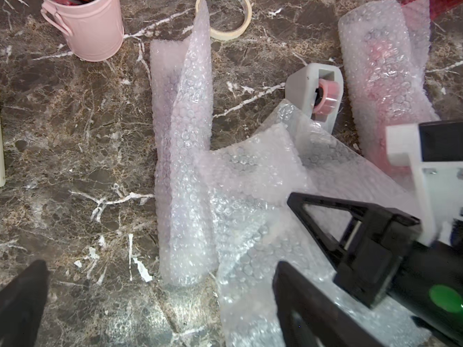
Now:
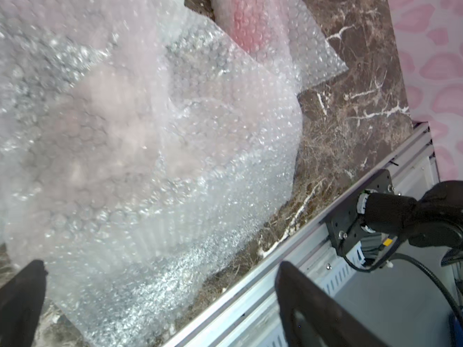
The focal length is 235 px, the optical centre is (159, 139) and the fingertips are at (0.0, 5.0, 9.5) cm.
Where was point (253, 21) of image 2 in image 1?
[395, 145]
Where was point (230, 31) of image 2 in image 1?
[373, 150]
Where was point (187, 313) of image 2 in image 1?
out of view
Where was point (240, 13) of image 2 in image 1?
[385, 140]
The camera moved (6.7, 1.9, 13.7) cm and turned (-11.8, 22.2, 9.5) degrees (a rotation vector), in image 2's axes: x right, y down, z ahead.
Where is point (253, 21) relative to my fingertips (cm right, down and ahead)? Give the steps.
Match in image 1: (395, 145)
Lens distortion: small, but non-square pixels can throw off triangulation
Estimated depth ≈ 26.2 cm
Right of the camera ≈ 10.5 cm
Down from the camera ≈ -12.4 cm
From the fingertips = (right, down, depth) - fingertips = (10.5, -12.4, 26.2) - (0.0, 5.0, 9.5) = (10.5, -17.4, 16.7) cm
Would closing now pinch that exact spot? no
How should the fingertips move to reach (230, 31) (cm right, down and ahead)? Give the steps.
Match in image 1: (373, 150)
Lens distortion: small, but non-square pixels can throw off triangulation
Estimated depth ≈ 28.1 cm
Right of the camera ≈ 8.5 cm
Down from the camera ≈ -12.1 cm
From the fingertips = (right, down, depth) - fingertips = (8.5, -12.1, 28.1) - (0.0, 5.0, 9.5) = (8.5, -17.1, 18.6) cm
Would closing now pinch that exact spot? no
